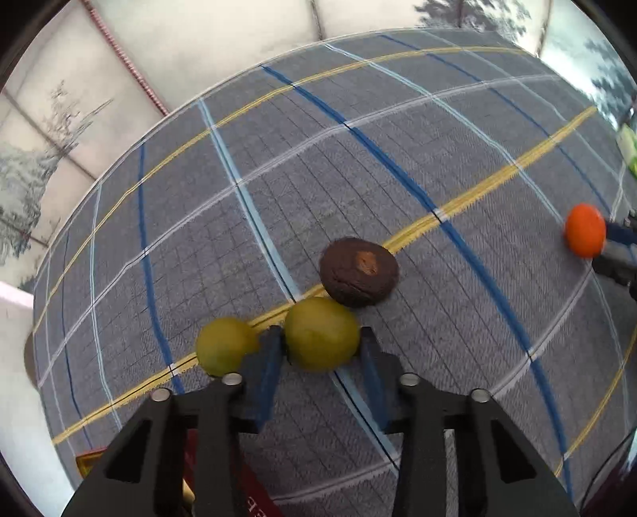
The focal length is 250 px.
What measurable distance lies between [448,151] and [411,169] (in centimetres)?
4.1

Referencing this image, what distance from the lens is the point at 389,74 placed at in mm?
203

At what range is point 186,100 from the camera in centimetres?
47.8

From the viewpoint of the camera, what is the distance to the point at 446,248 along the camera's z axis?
133 millimetres

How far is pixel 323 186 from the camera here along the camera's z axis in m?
0.161

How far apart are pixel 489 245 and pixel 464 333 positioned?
0.059 meters

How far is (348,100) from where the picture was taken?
7.56 inches

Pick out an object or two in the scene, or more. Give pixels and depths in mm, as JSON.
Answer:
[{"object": "yellow-green fruit", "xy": [321, 333], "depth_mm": 101}, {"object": "plaid tablecloth", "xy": [398, 167], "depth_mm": 156}]

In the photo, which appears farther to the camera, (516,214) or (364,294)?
(516,214)

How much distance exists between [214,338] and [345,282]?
0.068 metres

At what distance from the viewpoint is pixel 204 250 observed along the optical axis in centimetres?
16.3

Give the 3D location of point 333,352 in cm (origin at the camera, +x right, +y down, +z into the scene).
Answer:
(0.6, 3.6, 10.1)

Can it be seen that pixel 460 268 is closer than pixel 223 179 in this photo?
Yes

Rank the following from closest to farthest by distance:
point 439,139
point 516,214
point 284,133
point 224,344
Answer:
point 224,344 → point 516,214 → point 439,139 → point 284,133

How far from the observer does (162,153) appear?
0.739ft

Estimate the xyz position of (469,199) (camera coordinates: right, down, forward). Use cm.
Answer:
(10.2, -4.7, 14.0)

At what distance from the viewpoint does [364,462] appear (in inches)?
4.03

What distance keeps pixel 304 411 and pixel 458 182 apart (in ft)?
0.582
